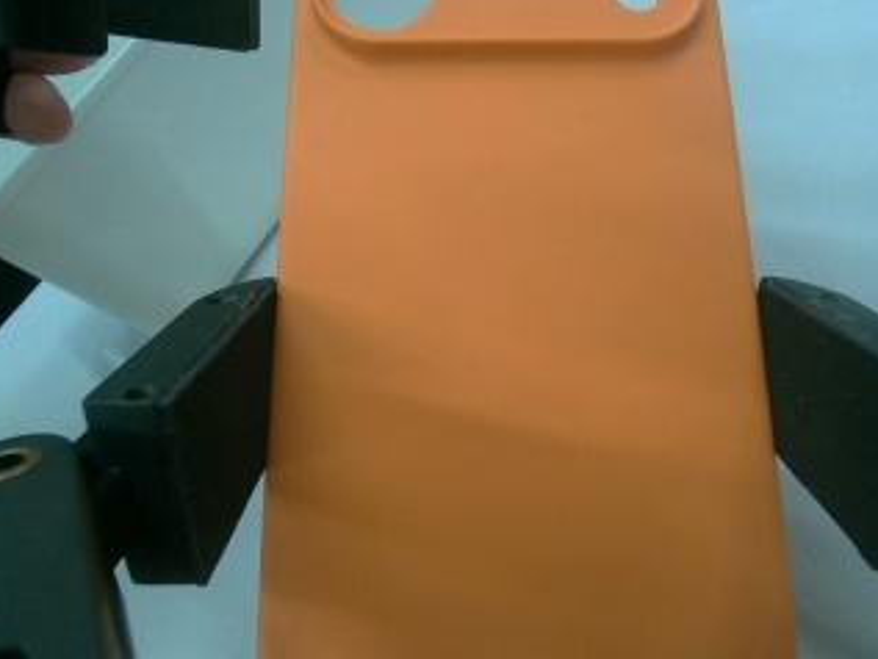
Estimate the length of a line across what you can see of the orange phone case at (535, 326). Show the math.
Actual span ≈ 6.7 cm
Edges: (281, 326), (757, 326)
Span in pixels = 757 − 281 = 476 px
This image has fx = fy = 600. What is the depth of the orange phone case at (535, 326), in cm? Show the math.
Distance from the camera = focal length × actual span / span in pixels = 600 × 6.7 / 476 = 8.4 cm
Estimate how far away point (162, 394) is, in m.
0.06
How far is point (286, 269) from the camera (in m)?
0.09
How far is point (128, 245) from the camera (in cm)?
23.8
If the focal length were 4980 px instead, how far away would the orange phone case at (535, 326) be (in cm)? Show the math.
Distance from the camera = focal length × actual span / span in pixels = 4980 × 6.7 / 476 = 70.1 cm
